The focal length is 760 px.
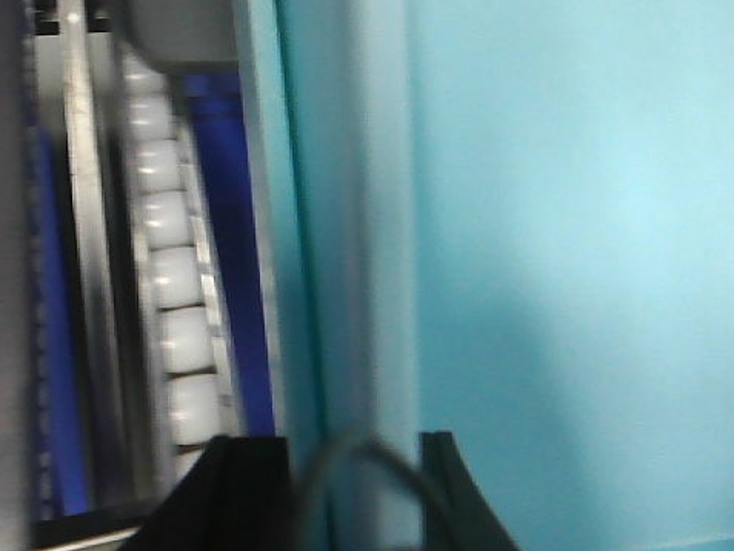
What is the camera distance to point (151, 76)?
44.8 cm

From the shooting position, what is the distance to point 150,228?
402 millimetres

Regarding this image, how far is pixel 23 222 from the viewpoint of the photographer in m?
0.343

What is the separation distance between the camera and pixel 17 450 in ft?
0.976

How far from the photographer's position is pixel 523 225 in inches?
7.83

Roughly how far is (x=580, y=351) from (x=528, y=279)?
0.076ft

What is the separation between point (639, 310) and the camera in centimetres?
20.6

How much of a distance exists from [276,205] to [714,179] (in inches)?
5.91

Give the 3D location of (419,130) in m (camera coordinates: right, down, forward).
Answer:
(0.013, -0.036, 0.189)

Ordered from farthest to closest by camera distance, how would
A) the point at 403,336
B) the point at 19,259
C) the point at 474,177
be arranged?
the point at 19,259
the point at 474,177
the point at 403,336

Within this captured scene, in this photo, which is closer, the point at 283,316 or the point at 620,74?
the point at 283,316

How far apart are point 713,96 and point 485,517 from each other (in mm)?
162

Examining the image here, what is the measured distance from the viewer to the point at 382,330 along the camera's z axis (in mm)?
80

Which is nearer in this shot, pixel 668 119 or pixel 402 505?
pixel 402 505

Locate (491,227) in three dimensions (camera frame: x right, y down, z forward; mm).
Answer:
(32, -12, 197)

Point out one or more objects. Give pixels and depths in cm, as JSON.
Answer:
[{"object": "pale-blue bin", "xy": [611, 236], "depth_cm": 20.5}]

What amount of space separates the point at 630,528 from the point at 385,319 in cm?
15.7

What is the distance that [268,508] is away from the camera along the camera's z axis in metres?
0.091
